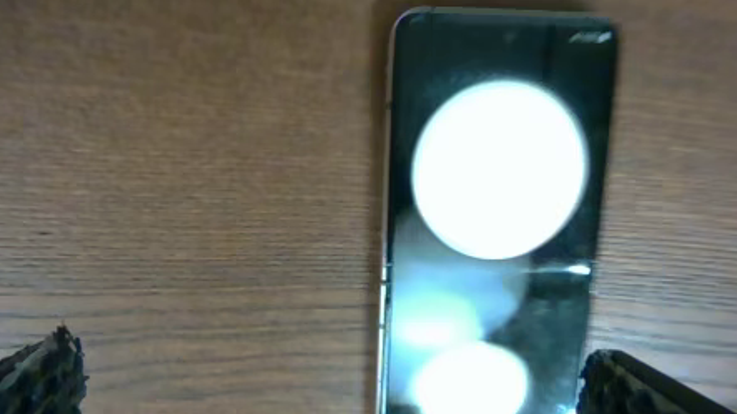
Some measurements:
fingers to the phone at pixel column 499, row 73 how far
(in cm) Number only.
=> 10.7
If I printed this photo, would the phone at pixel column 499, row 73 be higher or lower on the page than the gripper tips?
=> higher
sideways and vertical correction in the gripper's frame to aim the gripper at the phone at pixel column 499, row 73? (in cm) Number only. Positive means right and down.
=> 4.8, -3.0
